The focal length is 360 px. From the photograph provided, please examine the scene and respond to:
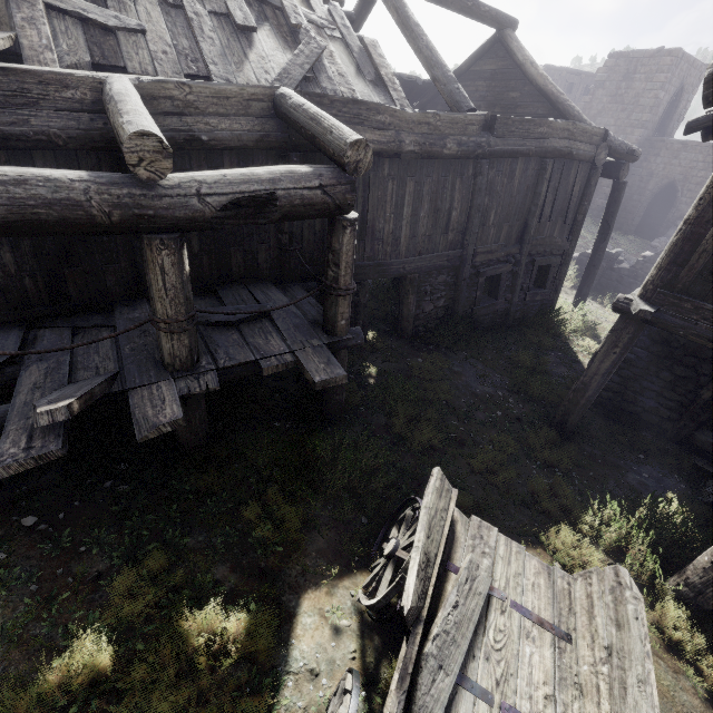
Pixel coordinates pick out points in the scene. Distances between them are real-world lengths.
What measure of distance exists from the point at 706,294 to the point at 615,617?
5026mm

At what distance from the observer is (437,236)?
8625mm

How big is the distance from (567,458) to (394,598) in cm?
463

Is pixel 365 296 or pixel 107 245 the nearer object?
pixel 107 245

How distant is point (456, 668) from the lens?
2.83 m

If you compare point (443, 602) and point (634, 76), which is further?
point (634, 76)

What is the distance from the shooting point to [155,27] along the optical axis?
5723 millimetres

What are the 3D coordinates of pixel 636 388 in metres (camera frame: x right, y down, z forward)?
(6.51, 0.74, 8.29)

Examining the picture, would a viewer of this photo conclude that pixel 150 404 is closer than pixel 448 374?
Yes

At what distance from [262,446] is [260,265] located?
333 centimetres

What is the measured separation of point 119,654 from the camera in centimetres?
300

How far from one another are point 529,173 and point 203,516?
10403 millimetres

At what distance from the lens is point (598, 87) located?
25.3m

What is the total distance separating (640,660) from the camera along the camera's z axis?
277 cm

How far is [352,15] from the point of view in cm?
834

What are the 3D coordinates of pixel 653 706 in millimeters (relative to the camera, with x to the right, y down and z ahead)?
(2090, 2467, 2510)

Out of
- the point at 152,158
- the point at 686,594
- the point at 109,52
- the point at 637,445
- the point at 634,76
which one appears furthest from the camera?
the point at 634,76

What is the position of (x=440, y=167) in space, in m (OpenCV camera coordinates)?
(1.84, -4.13, 7.80)

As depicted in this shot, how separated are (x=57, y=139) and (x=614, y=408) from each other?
11.5 metres

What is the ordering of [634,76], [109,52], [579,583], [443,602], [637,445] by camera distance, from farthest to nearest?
1. [634,76]
2. [637,445]
3. [109,52]
4. [579,583]
5. [443,602]

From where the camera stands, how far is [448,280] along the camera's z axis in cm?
945

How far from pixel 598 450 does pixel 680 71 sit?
98.9 feet

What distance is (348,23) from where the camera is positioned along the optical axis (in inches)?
312
